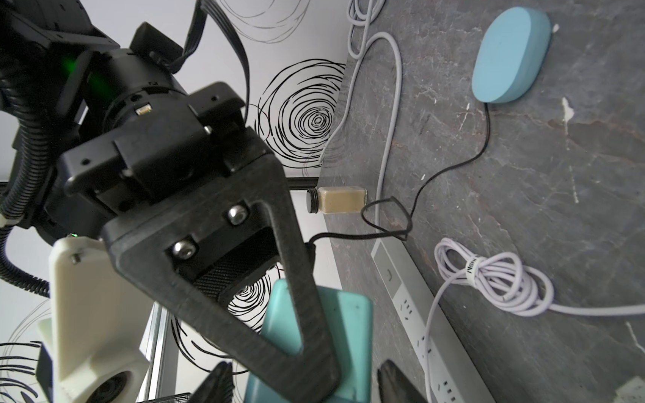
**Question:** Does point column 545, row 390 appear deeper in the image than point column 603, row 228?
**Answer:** Yes

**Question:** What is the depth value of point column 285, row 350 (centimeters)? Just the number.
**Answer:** 8.0

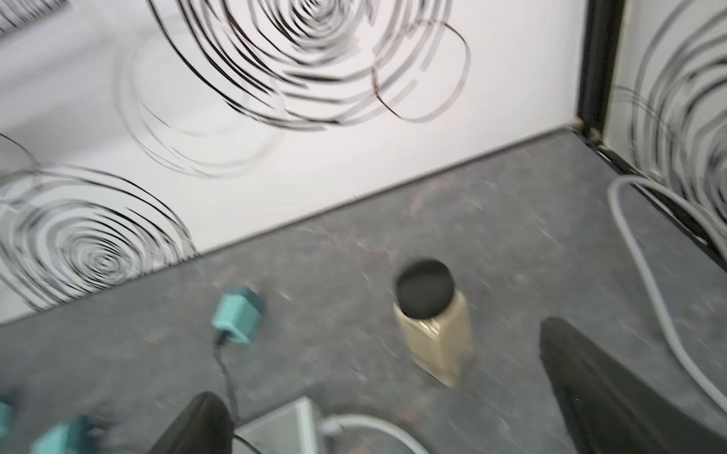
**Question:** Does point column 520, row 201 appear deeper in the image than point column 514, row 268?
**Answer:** Yes

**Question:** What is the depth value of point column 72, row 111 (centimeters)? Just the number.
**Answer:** 43.8

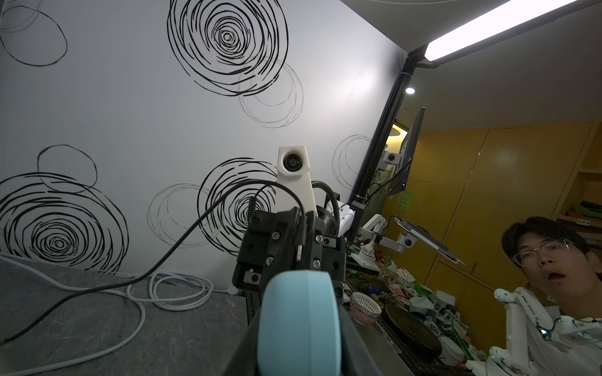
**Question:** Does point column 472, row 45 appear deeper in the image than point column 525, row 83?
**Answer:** No

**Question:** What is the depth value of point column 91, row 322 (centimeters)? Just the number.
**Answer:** 41.9

